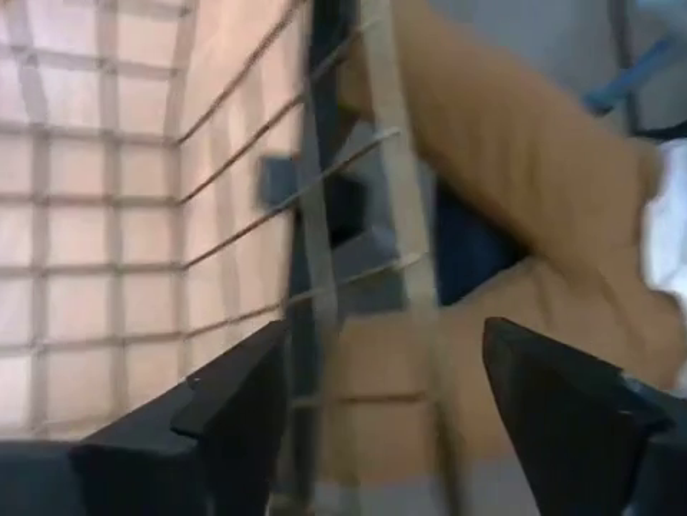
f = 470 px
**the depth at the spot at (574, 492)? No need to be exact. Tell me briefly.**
The spot at (574, 492) lies at roughly 7 cm from the camera.

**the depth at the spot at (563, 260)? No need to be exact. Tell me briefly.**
The spot at (563, 260) lies at roughly 60 cm from the camera.

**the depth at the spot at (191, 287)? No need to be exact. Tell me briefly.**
The spot at (191, 287) lies at roughly 20 cm from the camera.

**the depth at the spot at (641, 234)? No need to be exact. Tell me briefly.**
The spot at (641, 234) lies at roughly 60 cm from the camera.

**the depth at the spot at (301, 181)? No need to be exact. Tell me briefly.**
The spot at (301, 181) lies at roughly 23 cm from the camera.

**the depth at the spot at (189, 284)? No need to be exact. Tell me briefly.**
The spot at (189, 284) lies at roughly 20 cm from the camera.

